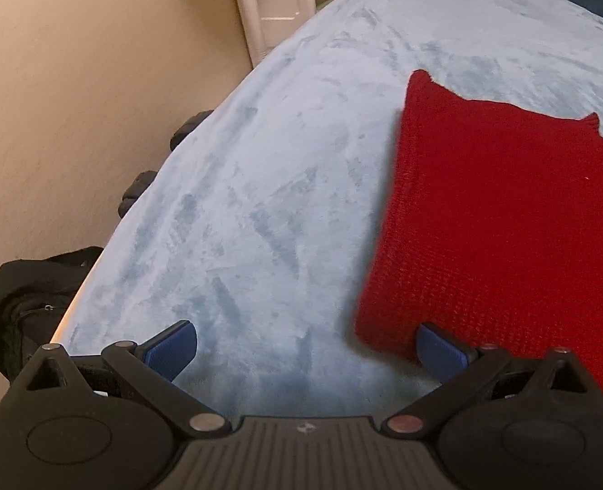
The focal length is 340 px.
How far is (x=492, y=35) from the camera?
0.450 metres

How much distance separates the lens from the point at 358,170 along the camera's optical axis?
281 mm

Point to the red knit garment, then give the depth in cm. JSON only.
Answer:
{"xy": [521, 230], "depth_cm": 18.0}

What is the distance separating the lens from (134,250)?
25.9 cm

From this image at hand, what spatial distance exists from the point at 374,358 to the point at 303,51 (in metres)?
0.405

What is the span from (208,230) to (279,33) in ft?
2.997

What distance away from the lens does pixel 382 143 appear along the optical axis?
0.977 feet

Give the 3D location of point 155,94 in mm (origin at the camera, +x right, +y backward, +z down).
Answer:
(-372, -745, -380)

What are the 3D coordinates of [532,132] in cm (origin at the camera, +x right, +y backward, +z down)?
(19.8, -23.0, -9.6)

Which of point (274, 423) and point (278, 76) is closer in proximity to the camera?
point (274, 423)

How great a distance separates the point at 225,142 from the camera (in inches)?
12.60

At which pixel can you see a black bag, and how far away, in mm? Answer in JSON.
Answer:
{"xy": [27, 297], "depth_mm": 356}

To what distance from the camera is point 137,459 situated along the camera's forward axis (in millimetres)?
46

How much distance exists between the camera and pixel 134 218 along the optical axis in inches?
11.10

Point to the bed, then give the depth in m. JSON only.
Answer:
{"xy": [272, 193], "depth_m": 0.276}

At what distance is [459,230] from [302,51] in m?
0.366

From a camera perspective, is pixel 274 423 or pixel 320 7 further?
pixel 320 7

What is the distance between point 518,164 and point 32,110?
763mm

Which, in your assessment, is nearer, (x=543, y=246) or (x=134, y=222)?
(x=543, y=246)

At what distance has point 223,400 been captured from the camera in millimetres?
187

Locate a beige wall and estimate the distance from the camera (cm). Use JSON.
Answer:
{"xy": [68, 75], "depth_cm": 51.1}
